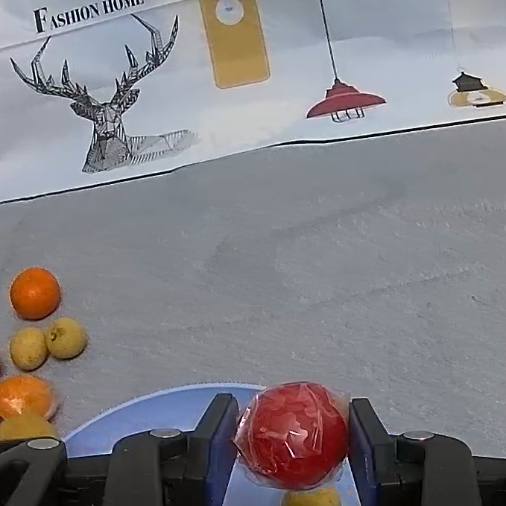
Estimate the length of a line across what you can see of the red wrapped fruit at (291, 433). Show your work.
Physical size ~ 2.7 cm
Opposite edges: (291, 383), (291, 489)
Size in pixels = 489 - 383 = 106 px
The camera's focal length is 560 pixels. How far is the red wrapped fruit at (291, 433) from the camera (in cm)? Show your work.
Distance from the camera = focal length * physical size / size in pixels = 560 * 2.7 / 106 = 14.3 cm
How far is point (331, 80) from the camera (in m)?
0.570
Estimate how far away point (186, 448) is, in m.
0.107
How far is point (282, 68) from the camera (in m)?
0.574
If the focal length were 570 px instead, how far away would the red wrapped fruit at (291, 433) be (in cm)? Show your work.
Distance from the camera = focal length * physical size / size in pixels = 570 * 2.7 / 106 = 14.5 cm
